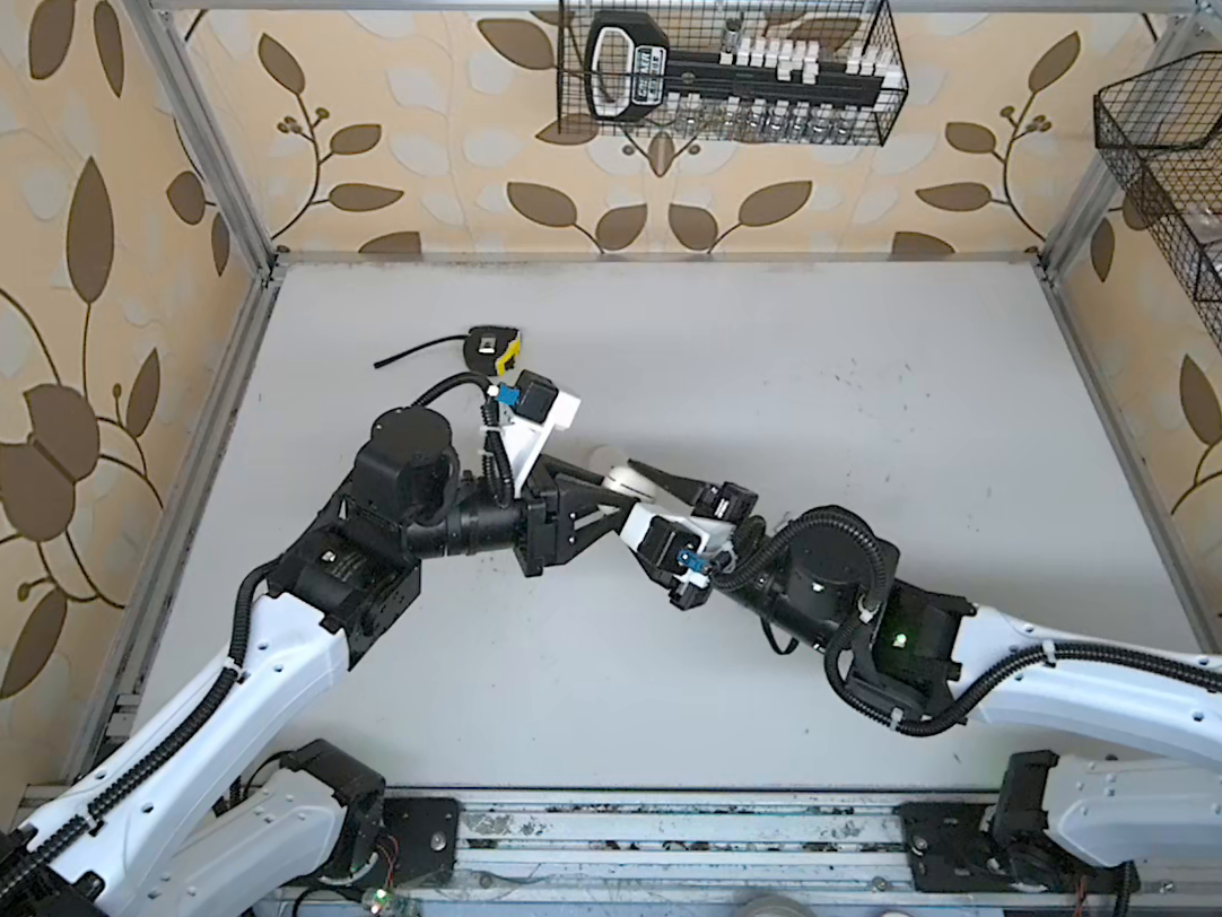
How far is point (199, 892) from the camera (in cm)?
50.7
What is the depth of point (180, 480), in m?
1.051
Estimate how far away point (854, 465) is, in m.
1.012
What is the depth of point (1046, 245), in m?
1.238
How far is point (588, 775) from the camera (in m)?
0.799
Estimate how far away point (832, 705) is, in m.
0.576
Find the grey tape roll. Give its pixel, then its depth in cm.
(751, 908), 68.8 cm
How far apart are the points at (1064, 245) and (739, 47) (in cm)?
67.9
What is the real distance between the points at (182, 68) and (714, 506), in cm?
83.9
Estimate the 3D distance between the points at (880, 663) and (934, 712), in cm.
4.4
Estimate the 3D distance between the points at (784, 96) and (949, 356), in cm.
45.8
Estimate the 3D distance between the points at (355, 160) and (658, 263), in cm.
45.7
